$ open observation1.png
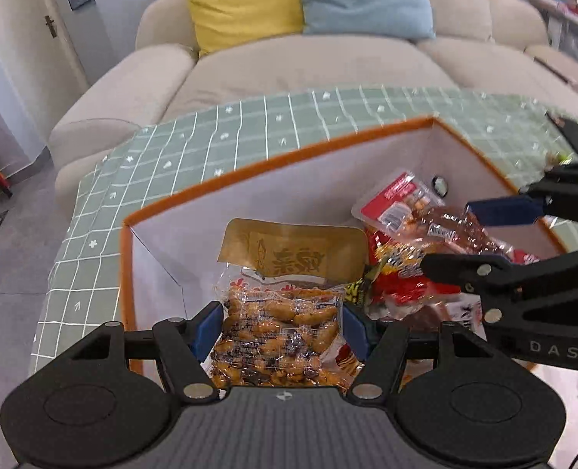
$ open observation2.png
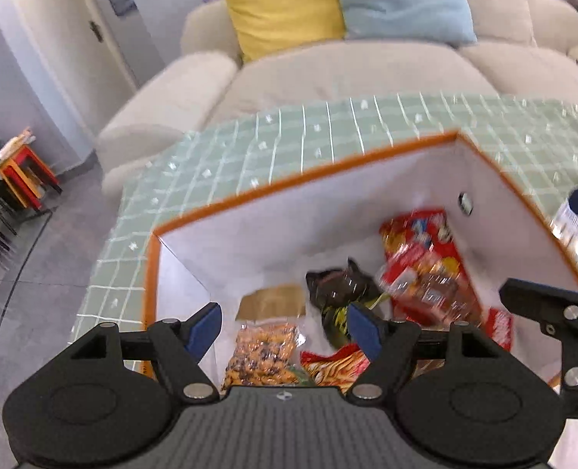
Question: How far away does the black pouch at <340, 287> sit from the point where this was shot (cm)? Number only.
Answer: 25

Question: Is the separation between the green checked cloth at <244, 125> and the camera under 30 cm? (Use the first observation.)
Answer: No.

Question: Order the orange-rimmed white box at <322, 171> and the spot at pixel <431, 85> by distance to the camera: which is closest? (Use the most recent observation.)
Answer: orange-rimmed white box at <322, 171>

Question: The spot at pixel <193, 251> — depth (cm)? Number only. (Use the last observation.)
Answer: 26

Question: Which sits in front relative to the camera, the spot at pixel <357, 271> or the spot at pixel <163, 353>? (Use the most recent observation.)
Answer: spot at pixel <163, 353>

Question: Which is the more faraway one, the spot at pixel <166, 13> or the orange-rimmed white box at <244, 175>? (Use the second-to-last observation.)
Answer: spot at pixel <166, 13>

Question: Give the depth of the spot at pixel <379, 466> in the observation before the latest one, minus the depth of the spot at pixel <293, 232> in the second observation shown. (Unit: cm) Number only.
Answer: -24

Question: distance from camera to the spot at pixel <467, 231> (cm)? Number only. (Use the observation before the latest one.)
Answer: 14

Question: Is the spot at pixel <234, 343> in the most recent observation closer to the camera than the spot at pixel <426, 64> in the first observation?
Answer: Yes.

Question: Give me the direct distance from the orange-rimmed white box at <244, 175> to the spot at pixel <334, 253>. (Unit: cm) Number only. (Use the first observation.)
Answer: 11

